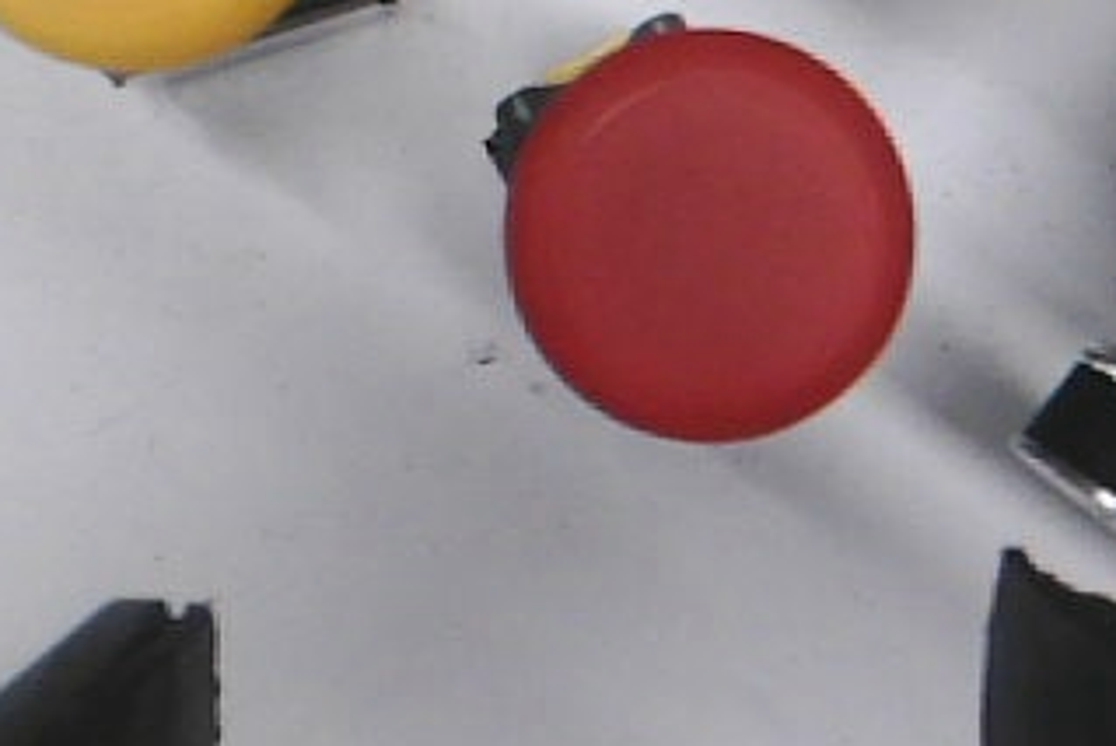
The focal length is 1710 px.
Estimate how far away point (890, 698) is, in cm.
23.9
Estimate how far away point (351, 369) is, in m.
0.231
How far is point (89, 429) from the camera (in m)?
0.229
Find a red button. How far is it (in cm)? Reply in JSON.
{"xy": [708, 194], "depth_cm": 15.6}
